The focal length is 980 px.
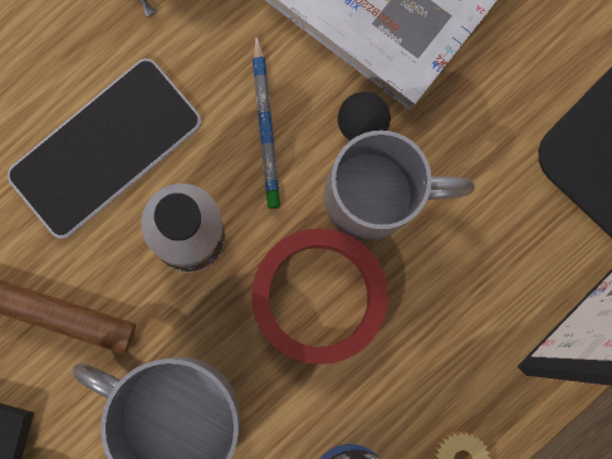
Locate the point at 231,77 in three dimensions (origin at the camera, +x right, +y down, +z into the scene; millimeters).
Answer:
(-58, -119, 772)

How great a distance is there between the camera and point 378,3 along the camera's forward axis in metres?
0.762

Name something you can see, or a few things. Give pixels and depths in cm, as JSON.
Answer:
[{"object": "phone", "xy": [103, 149], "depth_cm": 75.2}]

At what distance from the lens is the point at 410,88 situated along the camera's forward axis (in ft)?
2.480

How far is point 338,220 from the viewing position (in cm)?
73.2

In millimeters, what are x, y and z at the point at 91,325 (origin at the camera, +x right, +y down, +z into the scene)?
(-160, 71, 719)

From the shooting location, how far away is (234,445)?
25.26 inches

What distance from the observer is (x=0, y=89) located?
761 mm

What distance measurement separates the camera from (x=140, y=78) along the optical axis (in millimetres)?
760

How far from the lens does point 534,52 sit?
2.584 feet

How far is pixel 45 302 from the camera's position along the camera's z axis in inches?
28.39
